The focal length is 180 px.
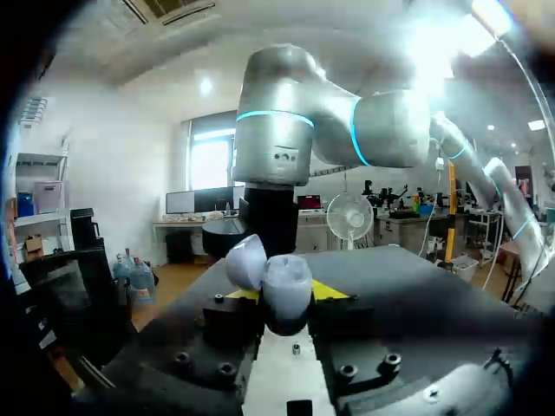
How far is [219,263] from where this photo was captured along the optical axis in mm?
571

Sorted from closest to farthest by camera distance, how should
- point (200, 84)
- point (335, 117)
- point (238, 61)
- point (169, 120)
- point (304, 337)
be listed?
point (335, 117) → point (304, 337) → point (238, 61) → point (200, 84) → point (169, 120)

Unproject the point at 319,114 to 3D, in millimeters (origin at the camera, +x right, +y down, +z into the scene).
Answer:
(39, -113, 188)

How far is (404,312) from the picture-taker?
23.4cm

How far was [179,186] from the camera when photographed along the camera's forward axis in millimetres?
2775

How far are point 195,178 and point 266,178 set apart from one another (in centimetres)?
316.3

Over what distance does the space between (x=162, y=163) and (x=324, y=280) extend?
10.100ft

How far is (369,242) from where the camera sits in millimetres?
1886

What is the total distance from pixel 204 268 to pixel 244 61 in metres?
2.796

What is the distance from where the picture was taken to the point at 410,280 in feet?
1.114

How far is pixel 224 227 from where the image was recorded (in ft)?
0.684

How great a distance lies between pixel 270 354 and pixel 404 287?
12.39 inches

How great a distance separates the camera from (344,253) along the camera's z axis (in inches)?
24.43

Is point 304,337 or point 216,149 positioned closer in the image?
point 304,337

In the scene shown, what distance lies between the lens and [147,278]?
132.5 cm

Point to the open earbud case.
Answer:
[279, 276]

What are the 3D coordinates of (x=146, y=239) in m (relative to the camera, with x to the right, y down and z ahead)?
(-2.006, 0.400, 2.066)

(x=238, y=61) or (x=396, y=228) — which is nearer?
(x=396, y=228)
